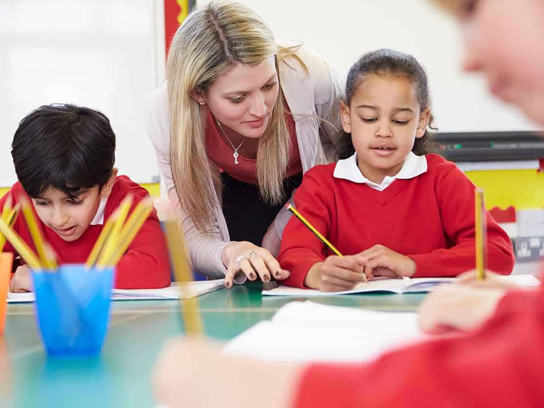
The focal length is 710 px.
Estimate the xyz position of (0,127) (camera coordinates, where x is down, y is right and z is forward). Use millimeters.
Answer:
(-342, -1212, 3140)

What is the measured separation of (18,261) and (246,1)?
205 cm

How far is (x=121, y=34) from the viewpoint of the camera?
3.28 meters

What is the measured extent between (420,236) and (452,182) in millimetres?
146

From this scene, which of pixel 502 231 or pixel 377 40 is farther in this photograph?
pixel 377 40

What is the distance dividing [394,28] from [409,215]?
1970 mm

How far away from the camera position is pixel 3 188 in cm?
313

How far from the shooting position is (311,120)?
1.83m

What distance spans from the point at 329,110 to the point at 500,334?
1601 mm

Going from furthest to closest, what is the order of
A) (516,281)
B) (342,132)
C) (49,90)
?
(49,90)
(342,132)
(516,281)

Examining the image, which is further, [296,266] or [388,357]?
[296,266]

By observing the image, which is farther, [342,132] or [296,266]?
[342,132]

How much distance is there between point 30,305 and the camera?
1.18 m

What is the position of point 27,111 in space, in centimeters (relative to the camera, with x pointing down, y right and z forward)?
(-42, -110, 317)

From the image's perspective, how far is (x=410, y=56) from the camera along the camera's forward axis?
180 cm

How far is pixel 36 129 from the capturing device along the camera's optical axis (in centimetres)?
159

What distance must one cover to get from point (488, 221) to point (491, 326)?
1.27m

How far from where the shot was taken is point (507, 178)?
136 inches

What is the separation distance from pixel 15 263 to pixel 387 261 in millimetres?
868

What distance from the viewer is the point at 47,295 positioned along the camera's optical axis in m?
0.71

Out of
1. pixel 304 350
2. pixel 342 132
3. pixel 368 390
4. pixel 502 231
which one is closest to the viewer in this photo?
pixel 368 390

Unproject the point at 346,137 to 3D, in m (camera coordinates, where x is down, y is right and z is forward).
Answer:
(-0.18, 0.20, 1.89)

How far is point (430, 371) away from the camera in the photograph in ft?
1.00
